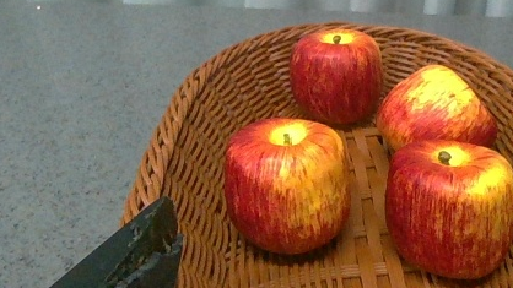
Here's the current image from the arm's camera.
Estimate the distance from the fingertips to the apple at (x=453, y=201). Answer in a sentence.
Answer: From the end effector fingertips to the apple at (x=453, y=201) it is 13.7 cm.
